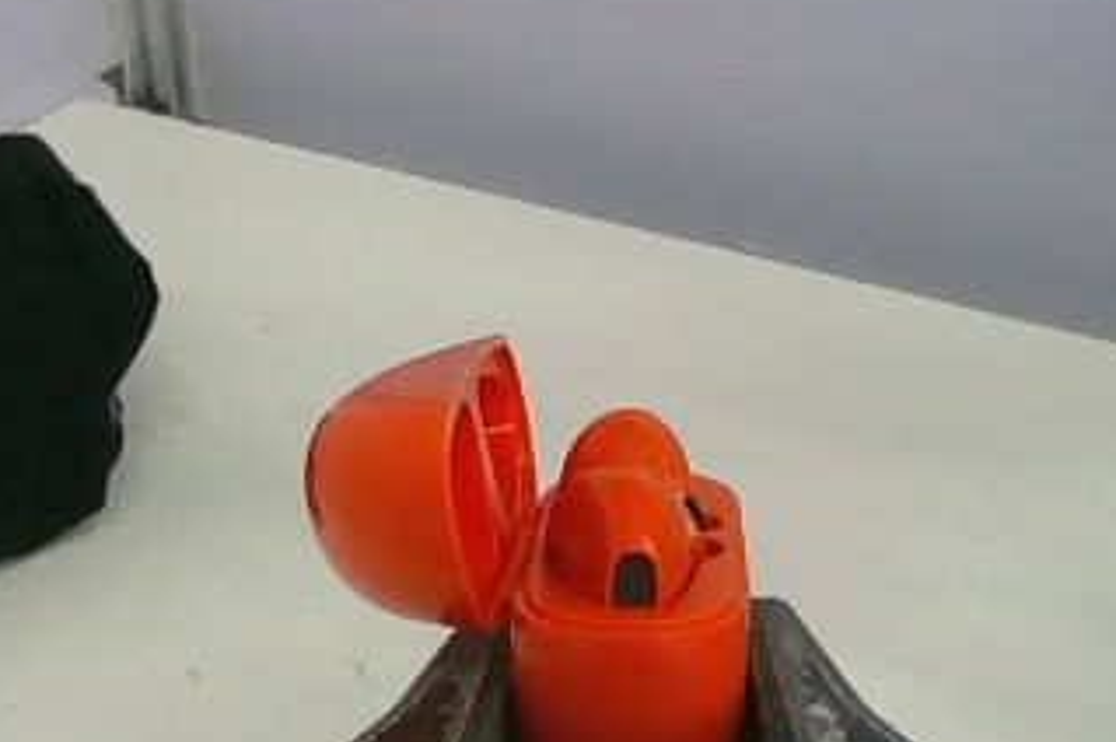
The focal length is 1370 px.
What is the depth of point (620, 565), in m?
0.112
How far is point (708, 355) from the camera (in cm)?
67.4
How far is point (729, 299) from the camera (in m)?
0.721
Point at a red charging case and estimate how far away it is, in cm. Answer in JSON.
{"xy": [613, 575], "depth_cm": 11.1}
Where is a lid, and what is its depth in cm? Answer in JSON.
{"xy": [418, 460], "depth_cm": 11.1}
